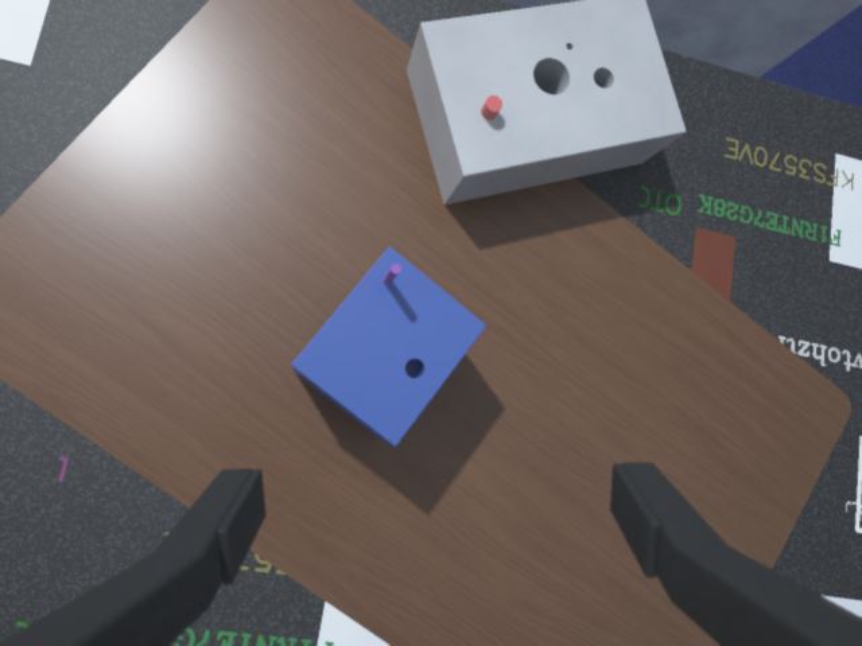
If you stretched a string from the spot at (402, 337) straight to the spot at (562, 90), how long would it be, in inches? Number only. 7.7
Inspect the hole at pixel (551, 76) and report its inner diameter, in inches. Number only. 0.9
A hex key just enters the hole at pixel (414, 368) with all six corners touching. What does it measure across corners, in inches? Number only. 0.4
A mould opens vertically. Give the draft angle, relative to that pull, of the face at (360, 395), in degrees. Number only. 90
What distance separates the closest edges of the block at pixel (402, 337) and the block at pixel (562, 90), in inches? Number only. 2.6
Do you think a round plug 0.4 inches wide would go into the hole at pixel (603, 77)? yes
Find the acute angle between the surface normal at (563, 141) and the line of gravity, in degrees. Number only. 0
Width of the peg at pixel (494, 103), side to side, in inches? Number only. 0.4
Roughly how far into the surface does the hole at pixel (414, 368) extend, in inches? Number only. 0.5
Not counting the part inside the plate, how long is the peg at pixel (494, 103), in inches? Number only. 0.4
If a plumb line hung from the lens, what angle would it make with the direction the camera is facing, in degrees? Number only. 13
